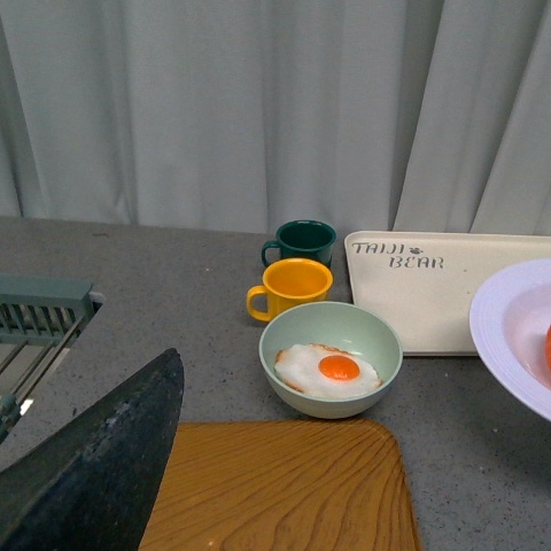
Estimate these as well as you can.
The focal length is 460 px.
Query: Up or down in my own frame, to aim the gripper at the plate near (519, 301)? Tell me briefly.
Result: Go down.
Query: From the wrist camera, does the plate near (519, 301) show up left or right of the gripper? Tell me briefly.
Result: Confirmed: right.
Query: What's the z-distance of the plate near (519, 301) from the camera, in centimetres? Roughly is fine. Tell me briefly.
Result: Approximately 43 cm.
